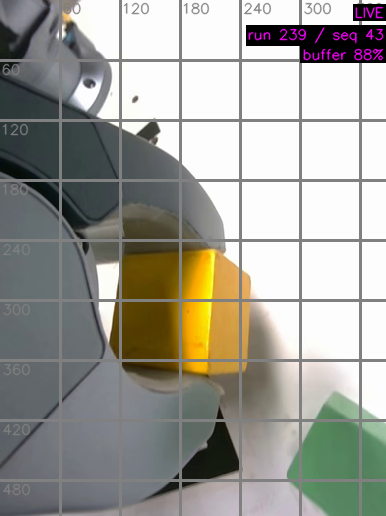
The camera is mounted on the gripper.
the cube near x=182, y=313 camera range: 10cm
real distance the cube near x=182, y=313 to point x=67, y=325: 5cm
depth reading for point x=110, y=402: 6cm
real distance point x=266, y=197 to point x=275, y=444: 16cm
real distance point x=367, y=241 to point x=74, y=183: 17cm
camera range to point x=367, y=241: 18cm
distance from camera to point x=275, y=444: 18cm
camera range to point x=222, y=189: 24cm
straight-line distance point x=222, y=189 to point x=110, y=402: 20cm
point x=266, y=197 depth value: 22cm
